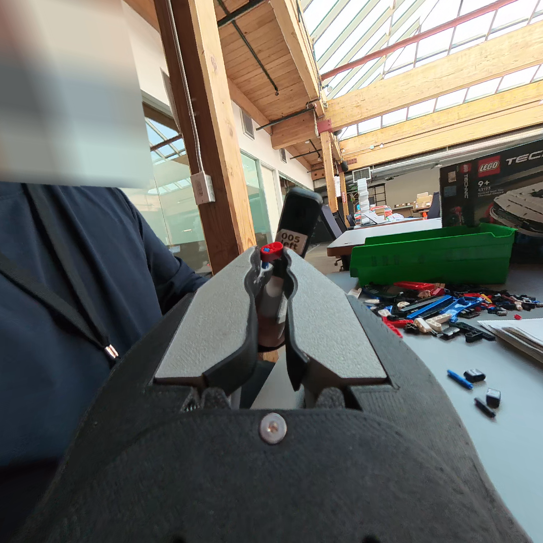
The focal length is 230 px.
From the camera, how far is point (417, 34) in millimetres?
3945

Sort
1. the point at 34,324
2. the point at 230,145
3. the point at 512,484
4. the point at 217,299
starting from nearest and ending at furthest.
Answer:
the point at 217,299, the point at 512,484, the point at 34,324, the point at 230,145

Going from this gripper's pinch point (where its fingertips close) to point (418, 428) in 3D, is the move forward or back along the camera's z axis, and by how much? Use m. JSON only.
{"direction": "back", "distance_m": 0.099}

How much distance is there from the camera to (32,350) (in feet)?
0.651

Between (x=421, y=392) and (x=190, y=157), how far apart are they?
110.7 centimetres

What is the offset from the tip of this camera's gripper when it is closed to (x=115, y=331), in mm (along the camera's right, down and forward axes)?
(-189, 87, 124)

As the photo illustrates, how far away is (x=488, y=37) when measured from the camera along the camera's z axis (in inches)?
173.41

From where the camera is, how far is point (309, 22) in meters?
3.912

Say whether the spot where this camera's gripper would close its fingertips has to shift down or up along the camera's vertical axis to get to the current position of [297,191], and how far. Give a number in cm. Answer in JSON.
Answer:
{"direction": "up", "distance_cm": 8.0}

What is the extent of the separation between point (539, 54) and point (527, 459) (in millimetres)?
6634

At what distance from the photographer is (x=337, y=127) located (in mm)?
4957

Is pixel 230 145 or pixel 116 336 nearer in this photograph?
pixel 116 336

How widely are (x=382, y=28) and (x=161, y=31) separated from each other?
18.249 ft

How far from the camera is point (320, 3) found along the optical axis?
371.3 centimetres

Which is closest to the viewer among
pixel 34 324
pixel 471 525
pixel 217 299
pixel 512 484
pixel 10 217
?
pixel 471 525

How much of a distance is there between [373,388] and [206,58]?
47.17 inches

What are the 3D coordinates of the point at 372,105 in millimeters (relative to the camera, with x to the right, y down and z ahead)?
(2049, -3392, 4643)

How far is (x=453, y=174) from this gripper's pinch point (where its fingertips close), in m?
0.689

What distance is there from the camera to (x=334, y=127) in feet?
16.212

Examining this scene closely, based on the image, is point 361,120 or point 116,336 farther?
point 361,120

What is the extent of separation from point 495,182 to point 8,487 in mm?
887

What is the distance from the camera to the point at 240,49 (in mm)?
3198

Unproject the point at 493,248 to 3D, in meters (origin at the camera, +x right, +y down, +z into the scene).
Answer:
(0.412, -0.042, 0.423)

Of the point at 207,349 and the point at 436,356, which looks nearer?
the point at 207,349

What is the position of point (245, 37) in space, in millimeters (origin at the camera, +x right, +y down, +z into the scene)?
(-343, -3101, 3022)

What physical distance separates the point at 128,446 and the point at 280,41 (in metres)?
4.503

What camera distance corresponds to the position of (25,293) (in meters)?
0.215
